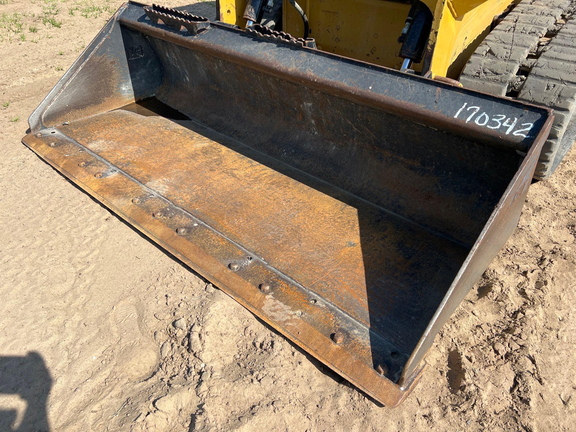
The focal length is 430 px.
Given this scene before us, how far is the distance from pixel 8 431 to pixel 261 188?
1566mm

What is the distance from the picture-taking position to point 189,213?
230cm

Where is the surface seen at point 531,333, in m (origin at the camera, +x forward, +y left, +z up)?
(1.83, -1.03, -0.50)

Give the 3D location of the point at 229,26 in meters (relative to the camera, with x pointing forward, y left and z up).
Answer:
(2.59, 0.35, 1.14)

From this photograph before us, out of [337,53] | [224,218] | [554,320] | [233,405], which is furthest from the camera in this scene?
[337,53]

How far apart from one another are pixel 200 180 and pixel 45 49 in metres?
3.91

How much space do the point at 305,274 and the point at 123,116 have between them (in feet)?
7.06

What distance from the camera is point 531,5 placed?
2926mm

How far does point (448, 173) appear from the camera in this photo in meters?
2.10

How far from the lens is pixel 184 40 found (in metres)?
2.69

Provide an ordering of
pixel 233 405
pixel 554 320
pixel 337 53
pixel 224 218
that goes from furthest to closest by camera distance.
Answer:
pixel 337 53, pixel 224 218, pixel 554 320, pixel 233 405

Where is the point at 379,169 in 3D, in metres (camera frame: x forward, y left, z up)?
(2.35, -0.50, 0.25)

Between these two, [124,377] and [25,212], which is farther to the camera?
[25,212]

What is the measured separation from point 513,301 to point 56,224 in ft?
8.02

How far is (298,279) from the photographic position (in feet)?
6.34

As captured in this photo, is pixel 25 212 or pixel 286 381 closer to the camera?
pixel 286 381

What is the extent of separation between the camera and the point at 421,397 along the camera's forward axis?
1626 millimetres

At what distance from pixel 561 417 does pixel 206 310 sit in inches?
55.8

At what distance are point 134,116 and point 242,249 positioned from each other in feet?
5.88

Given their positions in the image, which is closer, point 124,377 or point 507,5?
point 124,377

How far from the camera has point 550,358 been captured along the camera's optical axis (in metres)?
1.73

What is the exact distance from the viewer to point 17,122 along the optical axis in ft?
11.8

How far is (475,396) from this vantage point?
1.61 meters
